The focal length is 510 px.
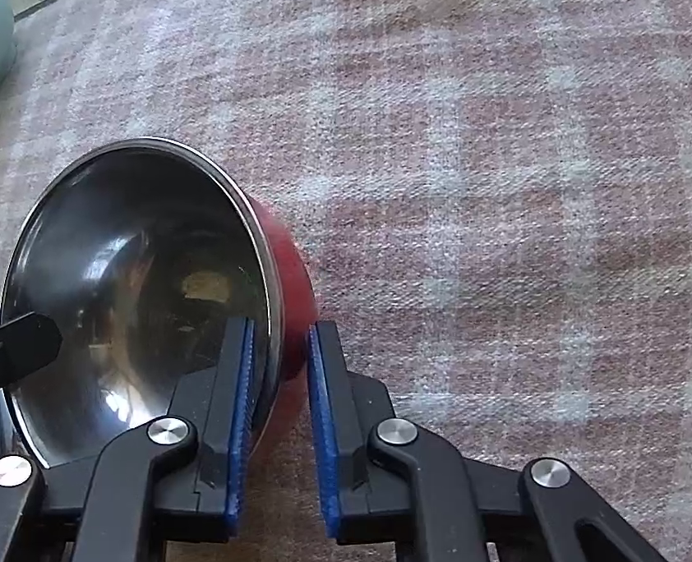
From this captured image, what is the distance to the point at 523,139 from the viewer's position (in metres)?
0.171

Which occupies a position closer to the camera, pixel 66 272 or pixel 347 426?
pixel 347 426

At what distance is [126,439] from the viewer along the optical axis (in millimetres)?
76

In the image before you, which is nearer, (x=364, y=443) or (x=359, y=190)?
(x=364, y=443)

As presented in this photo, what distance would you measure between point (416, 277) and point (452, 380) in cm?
3.8

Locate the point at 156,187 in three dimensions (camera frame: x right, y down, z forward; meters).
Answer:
(-0.061, -0.030, 0.155)

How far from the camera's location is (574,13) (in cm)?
17.0

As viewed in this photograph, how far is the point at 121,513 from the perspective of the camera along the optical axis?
0.060m

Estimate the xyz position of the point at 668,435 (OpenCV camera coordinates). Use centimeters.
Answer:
(11.1, 5.6, 14.2)

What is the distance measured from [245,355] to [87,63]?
0.235 metres

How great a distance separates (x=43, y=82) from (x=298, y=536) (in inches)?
11.49

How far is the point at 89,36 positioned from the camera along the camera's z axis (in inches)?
10.04

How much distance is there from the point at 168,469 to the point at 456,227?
0.425 ft

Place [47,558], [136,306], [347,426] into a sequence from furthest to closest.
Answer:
[136,306] → [347,426] → [47,558]

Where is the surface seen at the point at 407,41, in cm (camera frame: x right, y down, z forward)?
(2.7, -9.7, 19.1)

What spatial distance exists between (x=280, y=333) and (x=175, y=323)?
0.072 meters

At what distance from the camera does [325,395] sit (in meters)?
0.097

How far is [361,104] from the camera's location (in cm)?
19.3

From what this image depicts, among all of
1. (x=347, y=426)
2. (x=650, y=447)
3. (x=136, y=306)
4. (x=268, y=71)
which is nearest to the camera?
(x=347, y=426)

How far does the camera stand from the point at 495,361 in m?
0.165

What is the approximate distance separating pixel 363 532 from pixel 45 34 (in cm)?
35.4

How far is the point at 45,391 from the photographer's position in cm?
15.1

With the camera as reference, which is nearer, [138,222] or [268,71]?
[138,222]
